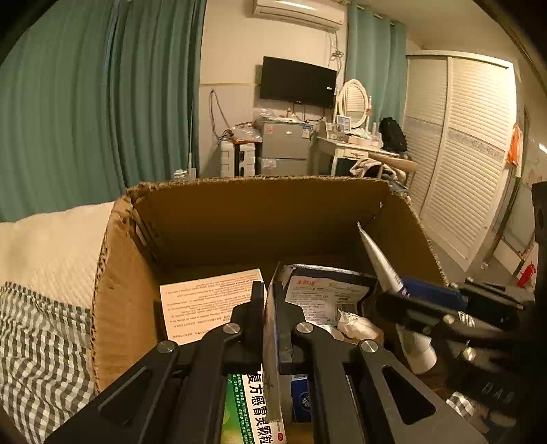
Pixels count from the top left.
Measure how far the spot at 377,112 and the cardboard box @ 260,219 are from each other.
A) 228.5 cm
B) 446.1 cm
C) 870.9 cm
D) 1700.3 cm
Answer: A)
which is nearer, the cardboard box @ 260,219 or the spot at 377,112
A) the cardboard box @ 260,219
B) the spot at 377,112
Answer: A)
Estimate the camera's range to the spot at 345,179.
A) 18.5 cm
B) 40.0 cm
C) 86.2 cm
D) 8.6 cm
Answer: A)
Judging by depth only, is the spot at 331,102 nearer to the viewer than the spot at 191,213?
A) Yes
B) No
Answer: B)
